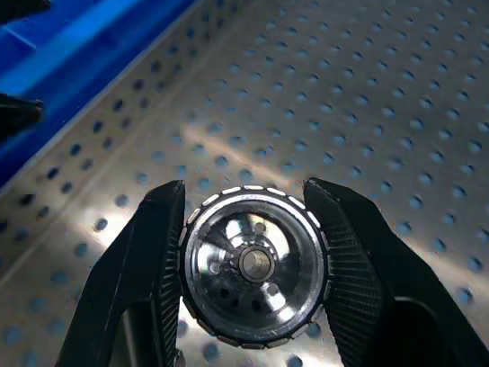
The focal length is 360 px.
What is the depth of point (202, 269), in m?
0.08
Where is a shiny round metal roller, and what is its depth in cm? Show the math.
Pixel: (255, 259)
Endpoints: (254, 186), (254, 347)
Apparent size = 347 - 186 = 161 px
Physical size ~ 3.6 cm
Depth = focal length * physical size / apparent size = 360 * 3.6 / 161 = 8.0 cm
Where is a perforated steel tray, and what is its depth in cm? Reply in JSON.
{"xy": [341, 66], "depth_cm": 22.8}
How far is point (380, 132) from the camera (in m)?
0.20
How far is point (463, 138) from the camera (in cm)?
19.5
